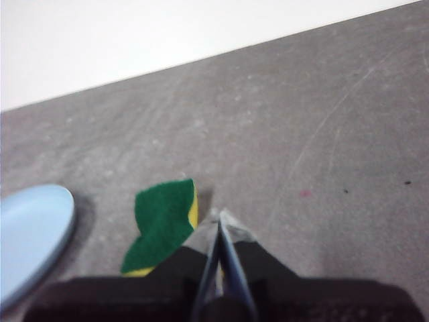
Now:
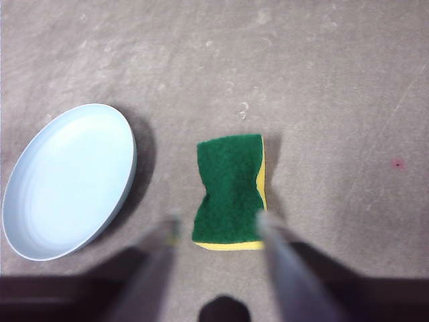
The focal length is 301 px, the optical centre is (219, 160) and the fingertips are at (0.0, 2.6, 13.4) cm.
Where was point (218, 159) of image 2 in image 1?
[154, 200]
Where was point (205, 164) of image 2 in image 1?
[141, 208]
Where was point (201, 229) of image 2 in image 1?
[131, 258]
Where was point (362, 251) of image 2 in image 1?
[287, 260]
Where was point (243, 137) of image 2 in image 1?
[177, 183]
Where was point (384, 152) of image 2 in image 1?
[293, 188]
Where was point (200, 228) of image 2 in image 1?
[130, 258]
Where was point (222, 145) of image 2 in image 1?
[159, 190]
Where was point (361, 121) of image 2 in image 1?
[274, 171]
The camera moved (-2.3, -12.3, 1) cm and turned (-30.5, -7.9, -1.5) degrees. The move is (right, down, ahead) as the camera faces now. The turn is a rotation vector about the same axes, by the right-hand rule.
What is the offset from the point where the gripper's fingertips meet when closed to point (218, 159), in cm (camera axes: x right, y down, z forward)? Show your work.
In image 1: (154, 200)
Lens distortion: small
Without the rotation = (154, 200) rotated by (30.5, 7.9, 1.5) degrees = (195, 32)
Shift in y = 32 - 159 = -127 px
Pixels from centre = 32 - 160 = -128 px
Depth = (focal length * move down - pixels from centre * move ahead) / shift = (301 * (-12.3) - (-128) * 1) / (-127) = (-3702.3 - (-128)) / (-127) = -3574.3 / (-127) = 28.1 cm
Right of the camera = (x - centre x) * depth / focal length = (218 - 219) * 28.1 / 301 = -0.1 cm
Down from the camera = (y - centre y) * depth / focal length = (159 - 160) * 28.1 / 301 = -0.1 cm
Offset = (right, down, depth) - fingertips = (-0.1, -0.1, 28.1) - (0.0, 2.6, 13.4) = (-0.1, -2.7, 14.7) cm
Between the fingers? no
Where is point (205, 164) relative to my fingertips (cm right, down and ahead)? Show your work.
In image 1: (141, 208)
Lens distortion: small
Without the rotation = (141, 208) rotated by (30.5, 7.9, 1.5) degrees = (183, 41)
Shift in y = 41 - 164 = -123 px
Pixels from centre = 41 - 160 = -119 px
Depth = (focal length * move down - pixels from centre * move ahead) / shift = (301 * (-12.3) - (-119) * 1) / (-123) = (-3702.3 - (-119)) / (-123) = -3583.3 / (-123) = 29.1 cm
Right of the camera = (x - centre x) * depth / focal length = (205 - 219) * 29.1 / 301 = -1.4 cm
Down from the camera = (y - centre y) * depth / focal length = (164 - 160) * 29.1 / 301 = 0.4 cm
Offset = (right, down, depth) - fingertips = (-1.4, 0.4, 29.1) - (0.0, 2.6, 13.4) = (-1.4, -2.2, 15.7) cm
Between the fingers? no
